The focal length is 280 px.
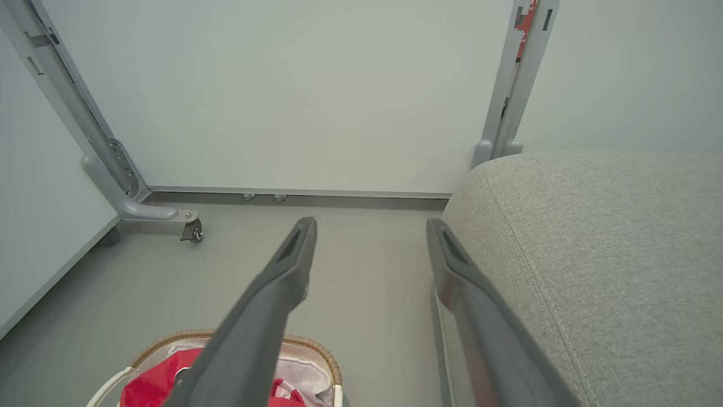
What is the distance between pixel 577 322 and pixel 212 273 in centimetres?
66.7

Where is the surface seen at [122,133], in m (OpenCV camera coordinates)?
(-0.595, -0.171, 0.680)

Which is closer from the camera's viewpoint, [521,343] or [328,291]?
[521,343]

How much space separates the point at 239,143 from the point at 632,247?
28.27 inches

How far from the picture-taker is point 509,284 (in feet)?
0.846

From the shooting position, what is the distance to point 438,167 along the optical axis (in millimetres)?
686

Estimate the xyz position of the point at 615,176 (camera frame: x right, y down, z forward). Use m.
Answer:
(0.290, -0.029, 0.305)

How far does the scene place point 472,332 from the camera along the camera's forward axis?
6.9 centimetres

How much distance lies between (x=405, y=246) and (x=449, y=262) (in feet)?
1.987

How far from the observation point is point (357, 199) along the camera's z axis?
82.4cm

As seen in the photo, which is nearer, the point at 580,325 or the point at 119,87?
the point at 580,325

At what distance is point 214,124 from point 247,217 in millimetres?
263

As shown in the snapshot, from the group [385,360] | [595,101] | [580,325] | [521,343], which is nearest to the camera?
[521,343]

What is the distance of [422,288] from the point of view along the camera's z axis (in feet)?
1.928

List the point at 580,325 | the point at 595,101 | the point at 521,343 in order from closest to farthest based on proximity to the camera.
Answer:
the point at 521,343
the point at 580,325
the point at 595,101

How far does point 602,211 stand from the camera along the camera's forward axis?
0.265m

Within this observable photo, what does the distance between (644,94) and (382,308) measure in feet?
2.261

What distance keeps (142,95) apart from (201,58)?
7.31 inches

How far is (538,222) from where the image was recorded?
0.917ft

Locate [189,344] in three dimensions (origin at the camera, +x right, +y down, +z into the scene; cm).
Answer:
(-24.1, 20.2, 38.6)

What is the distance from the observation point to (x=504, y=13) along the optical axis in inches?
19.09

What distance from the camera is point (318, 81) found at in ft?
1.895

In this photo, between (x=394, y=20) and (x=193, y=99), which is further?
(x=193, y=99)
